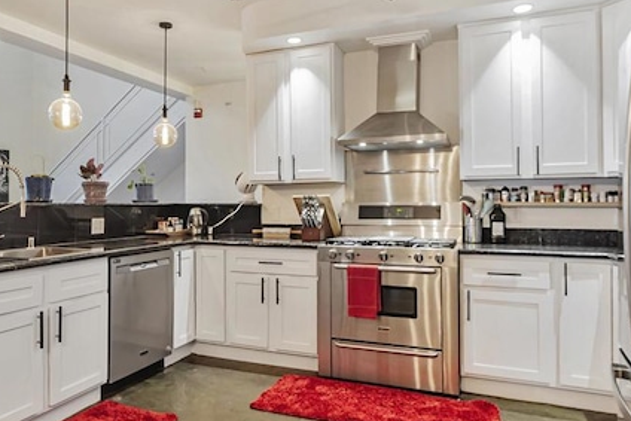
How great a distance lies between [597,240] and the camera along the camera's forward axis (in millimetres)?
3675

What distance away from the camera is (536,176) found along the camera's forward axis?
3.58m

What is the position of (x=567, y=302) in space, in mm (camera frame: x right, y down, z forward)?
(1483, 547, 3152)

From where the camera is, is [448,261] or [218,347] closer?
[448,261]

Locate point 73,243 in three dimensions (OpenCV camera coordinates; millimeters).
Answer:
(-1813, 246, 3626)

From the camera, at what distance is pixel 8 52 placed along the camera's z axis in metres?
8.02

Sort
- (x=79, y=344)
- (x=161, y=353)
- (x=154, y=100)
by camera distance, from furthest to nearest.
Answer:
(x=154, y=100), (x=161, y=353), (x=79, y=344)

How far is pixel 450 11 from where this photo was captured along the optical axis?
11.1 feet

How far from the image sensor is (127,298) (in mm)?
3240

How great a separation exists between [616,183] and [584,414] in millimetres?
1519

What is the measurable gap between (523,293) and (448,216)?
3.07 ft

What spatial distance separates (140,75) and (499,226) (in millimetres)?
3841

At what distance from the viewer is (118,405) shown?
9.83 feet

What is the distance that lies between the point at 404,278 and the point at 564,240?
123 cm

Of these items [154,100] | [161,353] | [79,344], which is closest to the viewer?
[79,344]

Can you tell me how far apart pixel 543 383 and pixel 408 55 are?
8.05 ft

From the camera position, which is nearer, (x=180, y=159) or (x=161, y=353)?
(x=161, y=353)

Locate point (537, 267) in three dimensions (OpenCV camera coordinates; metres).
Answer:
(1.33, 0.34, 3.20)

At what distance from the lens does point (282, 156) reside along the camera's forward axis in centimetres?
420

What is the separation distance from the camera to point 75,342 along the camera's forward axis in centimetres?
280

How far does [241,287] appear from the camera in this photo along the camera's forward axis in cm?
388

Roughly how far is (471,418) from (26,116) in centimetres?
830

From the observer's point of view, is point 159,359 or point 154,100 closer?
point 159,359
